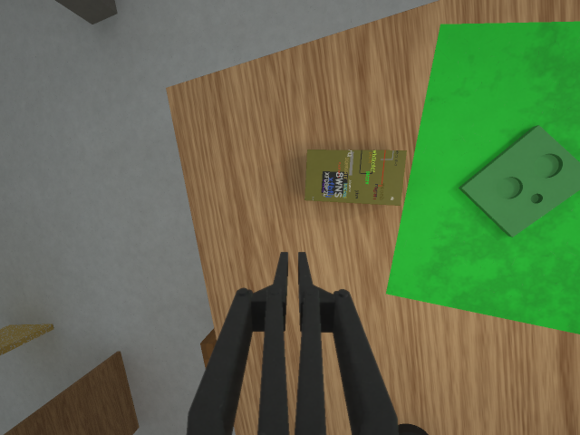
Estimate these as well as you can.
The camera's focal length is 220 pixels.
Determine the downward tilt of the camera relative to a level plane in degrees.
75 degrees
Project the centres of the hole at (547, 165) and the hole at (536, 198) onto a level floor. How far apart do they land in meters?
0.054 metres
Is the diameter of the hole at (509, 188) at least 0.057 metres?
No
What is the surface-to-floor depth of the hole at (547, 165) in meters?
0.007 metres
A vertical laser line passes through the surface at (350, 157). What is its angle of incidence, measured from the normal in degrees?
0 degrees
